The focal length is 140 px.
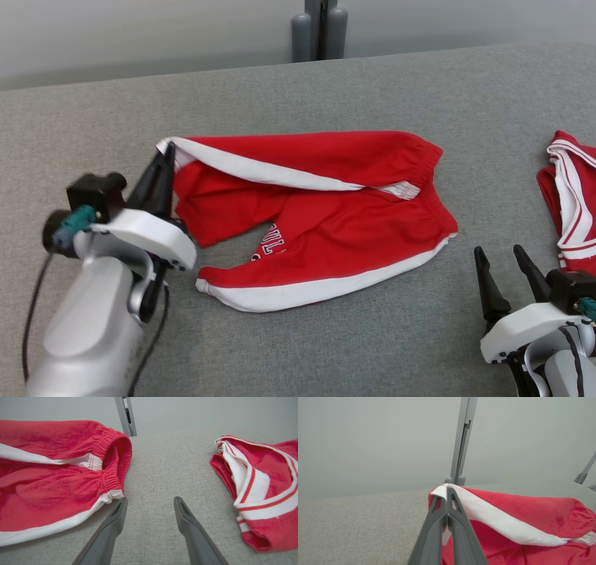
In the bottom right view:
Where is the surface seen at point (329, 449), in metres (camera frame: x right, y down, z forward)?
(-0.395, -0.105, 0.457)

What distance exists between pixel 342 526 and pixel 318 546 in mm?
39

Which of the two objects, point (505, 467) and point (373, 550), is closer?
point (373, 550)

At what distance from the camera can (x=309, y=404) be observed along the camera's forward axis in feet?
1.249

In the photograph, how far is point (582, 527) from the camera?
0.230 metres

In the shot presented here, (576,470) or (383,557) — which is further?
(576,470)

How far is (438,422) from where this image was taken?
527 millimetres

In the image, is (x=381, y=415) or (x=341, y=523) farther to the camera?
(x=381, y=415)

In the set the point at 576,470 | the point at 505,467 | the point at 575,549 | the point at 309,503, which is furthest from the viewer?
the point at 576,470

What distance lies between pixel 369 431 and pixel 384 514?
0.346 meters

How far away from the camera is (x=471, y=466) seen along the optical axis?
0.689 m

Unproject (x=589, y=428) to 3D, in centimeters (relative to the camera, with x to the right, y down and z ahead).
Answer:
(83.8, -30.8, 75.8)

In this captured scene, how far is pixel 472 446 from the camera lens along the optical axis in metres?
0.633

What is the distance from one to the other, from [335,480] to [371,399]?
0.325 metres

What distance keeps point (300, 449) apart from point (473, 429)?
61.8 centimetres

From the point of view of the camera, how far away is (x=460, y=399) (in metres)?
0.507

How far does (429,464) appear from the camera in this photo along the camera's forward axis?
602 mm

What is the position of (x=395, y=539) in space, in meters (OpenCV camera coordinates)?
(-0.078, 0.090, 0.212)

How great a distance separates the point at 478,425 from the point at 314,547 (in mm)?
610

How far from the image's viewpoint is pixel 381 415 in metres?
0.455

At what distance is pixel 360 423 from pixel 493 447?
548mm

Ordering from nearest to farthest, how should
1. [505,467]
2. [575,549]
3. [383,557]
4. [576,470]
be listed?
[383,557], [575,549], [505,467], [576,470]

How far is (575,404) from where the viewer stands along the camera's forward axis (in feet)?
2.133
